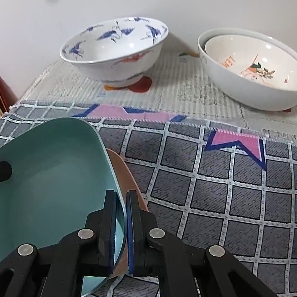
The blue-and-white crane bowl at pixel x=113, y=48 appears at a camera distance of 0.344 m.
From the lens, the teal squarish plate at pixel x=51, y=184 is about 0.140 m away.
For the spot at pixel x=29, y=221 versus the spot at pixel x=281, y=104, closer to the camera is the spot at pixel x=29, y=221.
The camera sees the spot at pixel x=85, y=118 at a depth of 0.254 m.
The spot at pixel x=151, y=135 appears at a camera distance of 0.221 m.
